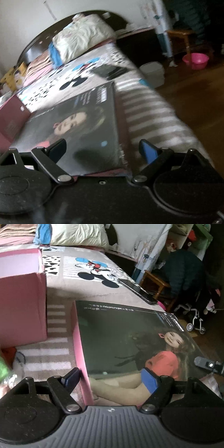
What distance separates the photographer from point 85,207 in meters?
0.039

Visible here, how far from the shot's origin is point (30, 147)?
19.7 centimetres

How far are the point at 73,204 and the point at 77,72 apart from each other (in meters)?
0.642

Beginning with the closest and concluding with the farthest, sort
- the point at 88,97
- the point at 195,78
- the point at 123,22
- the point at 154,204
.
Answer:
the point at 154,204
the point at 88,97
the point at 195,78
the point at 123,22

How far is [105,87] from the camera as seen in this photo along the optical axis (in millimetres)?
257

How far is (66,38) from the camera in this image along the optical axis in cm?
111.2

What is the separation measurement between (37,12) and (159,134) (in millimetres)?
2142

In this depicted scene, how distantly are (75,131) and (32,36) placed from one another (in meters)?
2.040

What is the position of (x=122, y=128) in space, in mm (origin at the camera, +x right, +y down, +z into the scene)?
(14, 22, 165)

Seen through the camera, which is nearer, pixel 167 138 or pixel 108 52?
pixel 167 138

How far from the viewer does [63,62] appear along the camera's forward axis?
3.488 feet

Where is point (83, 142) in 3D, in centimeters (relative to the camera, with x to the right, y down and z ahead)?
(-3.5, 3.8, 15.7)

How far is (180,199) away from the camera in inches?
1.54

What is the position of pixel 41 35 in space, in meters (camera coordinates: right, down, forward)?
(-0.988, -1.114, 1.401)

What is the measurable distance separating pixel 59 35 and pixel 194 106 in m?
1.507

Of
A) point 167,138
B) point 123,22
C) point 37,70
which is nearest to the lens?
point 167,138

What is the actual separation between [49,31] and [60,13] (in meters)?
0.311

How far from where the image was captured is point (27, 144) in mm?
209

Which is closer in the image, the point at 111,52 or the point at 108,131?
the point at 108,131

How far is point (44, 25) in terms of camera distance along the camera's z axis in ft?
4.433

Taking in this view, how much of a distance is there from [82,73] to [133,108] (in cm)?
38.7

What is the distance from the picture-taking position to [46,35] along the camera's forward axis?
1.403 m
